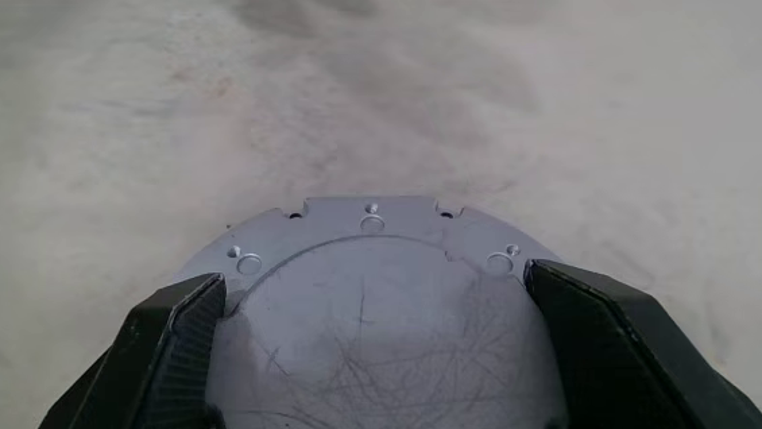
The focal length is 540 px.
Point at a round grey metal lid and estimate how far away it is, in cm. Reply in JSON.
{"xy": [386, 393], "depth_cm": 8.7}
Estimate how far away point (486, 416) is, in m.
0.084
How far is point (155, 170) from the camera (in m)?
0.161
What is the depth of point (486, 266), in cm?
10.7
